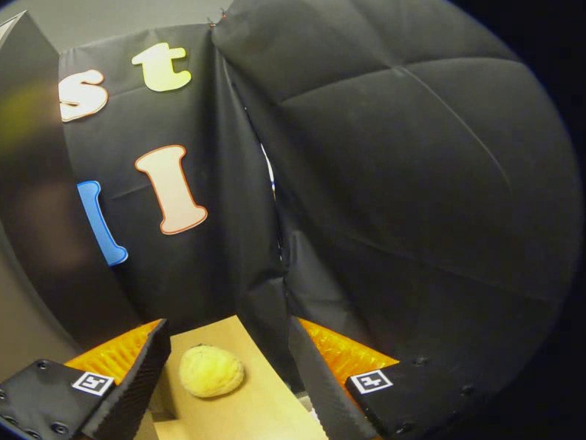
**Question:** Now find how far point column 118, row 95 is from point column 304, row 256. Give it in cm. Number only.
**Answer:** 35.7

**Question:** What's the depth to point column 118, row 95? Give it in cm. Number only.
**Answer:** 20.6

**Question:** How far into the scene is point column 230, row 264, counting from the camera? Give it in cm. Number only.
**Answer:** 32.0

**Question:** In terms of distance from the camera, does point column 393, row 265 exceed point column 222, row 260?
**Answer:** No.

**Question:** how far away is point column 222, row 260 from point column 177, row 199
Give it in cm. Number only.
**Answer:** 11.4

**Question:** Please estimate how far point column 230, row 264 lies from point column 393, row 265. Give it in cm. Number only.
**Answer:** 21.8

